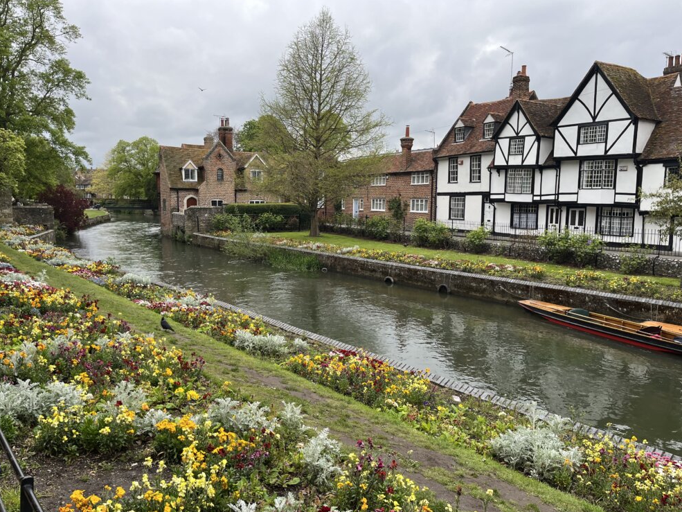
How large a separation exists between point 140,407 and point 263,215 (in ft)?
136

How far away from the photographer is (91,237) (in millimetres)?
49749

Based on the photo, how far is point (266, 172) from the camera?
40.2 m

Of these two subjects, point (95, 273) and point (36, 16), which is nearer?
point (95, 273)

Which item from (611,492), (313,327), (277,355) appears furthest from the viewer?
(313,327)

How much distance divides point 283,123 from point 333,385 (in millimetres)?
33146

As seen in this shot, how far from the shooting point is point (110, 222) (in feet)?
244

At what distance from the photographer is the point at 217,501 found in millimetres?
4815

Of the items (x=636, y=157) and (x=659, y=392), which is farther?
(x=636, y=157)

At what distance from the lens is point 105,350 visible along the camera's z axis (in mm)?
8545

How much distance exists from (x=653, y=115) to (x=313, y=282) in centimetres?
2179

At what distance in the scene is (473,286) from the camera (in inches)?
943

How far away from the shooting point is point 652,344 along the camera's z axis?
53.1 ft

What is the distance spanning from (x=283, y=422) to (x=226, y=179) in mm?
52685

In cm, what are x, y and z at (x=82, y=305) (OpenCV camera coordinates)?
(-618, 119, 1183)

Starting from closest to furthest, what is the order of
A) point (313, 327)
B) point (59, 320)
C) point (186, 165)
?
point (59, 320), point (313, 327), point (186, 165)

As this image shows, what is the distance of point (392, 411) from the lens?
353 inches

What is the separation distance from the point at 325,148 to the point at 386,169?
7.21 m

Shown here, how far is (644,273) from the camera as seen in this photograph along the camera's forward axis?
2225 cm

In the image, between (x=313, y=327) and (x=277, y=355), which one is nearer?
(x=277, y=355)

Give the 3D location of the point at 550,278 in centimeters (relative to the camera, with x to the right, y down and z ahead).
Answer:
(949, 100, 2242)

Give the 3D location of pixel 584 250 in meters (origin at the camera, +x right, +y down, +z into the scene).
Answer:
(11.77, -0.27, 23.95)

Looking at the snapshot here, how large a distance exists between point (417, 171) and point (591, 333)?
27.7 meters
